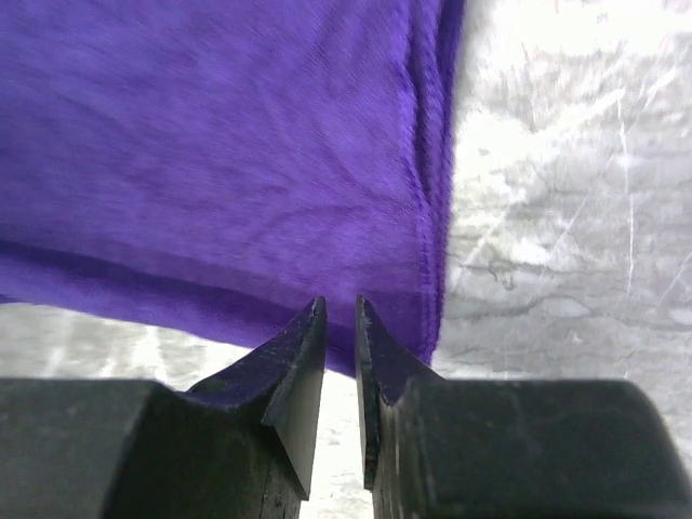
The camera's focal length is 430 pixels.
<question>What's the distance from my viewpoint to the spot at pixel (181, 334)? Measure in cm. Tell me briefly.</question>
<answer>In camera coordinates, the spot at pixel (181, 334) has a depth of 20.4 cm.</answer>
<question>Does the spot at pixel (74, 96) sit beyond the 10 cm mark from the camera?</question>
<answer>yes</answer>
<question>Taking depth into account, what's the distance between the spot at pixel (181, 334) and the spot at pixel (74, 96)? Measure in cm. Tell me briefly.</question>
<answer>distance from the spot at pixel (181, 334) to the spot at pixel (74, 96) is roughly 11.2 cm</answer>
